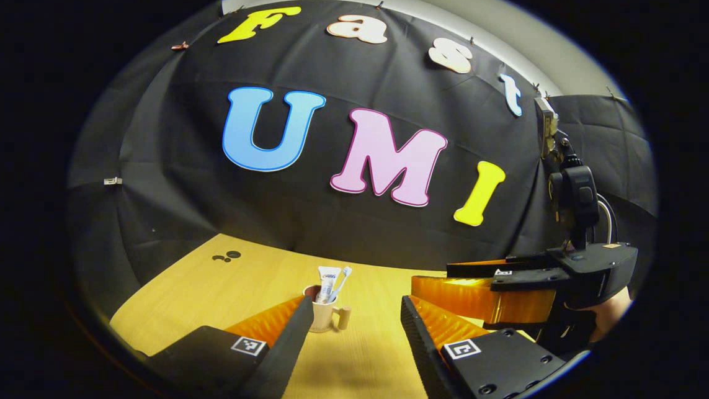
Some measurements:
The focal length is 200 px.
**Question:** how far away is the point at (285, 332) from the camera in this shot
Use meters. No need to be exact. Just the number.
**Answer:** 0.08

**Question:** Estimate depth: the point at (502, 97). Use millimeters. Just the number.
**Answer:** 586

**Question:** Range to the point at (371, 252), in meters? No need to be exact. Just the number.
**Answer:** 0.75

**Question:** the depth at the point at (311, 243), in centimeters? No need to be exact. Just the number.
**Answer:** 73

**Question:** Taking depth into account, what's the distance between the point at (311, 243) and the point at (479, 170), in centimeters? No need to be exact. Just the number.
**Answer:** 74

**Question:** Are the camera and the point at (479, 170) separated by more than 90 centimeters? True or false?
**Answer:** false

